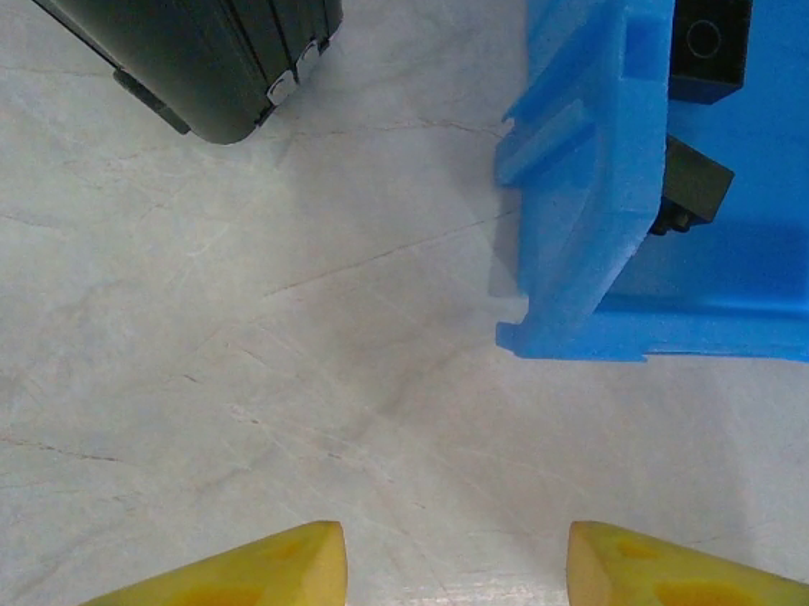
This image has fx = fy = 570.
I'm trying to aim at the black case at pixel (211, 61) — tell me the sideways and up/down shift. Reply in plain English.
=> The sideways and vertical offset from the gripper's axis to the black case is 5.7 centimetres to the left and 7.4 centimetres up.
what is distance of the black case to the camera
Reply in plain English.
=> The black case lies at roughly 13.1 centimetres from the camera.
